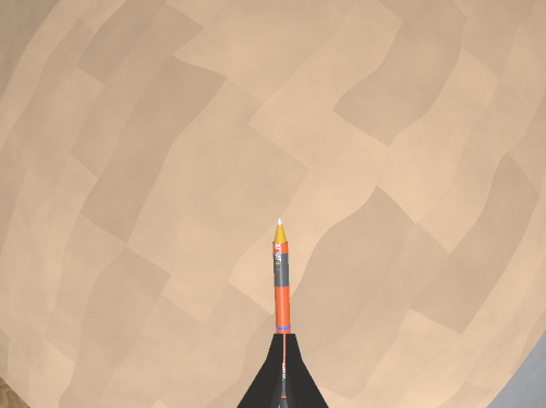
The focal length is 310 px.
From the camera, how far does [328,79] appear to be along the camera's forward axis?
0.168 meters

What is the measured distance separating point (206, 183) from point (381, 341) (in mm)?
143

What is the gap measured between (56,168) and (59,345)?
5.47 inches

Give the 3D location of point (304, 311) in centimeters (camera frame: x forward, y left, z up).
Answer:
(17.4, -1.8, -6.3)

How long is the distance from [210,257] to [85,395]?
17.5 centimetres

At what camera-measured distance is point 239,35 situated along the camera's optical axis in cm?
17.0

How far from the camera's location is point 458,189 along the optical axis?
16.5 cm

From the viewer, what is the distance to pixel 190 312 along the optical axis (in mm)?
179

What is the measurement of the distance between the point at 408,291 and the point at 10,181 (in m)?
0.302

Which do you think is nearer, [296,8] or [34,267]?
[296,8]

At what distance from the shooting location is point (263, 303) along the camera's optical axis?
6.90 inches

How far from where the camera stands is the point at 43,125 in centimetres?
18.3

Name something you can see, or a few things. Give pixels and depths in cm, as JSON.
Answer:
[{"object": "pen", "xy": [281, 295], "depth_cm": 16.6}]

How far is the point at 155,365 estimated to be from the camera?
18.3 cm

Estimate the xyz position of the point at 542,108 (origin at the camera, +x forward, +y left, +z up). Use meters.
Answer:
(0.157, -0.192, 0.073)

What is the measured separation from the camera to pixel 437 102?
163mm
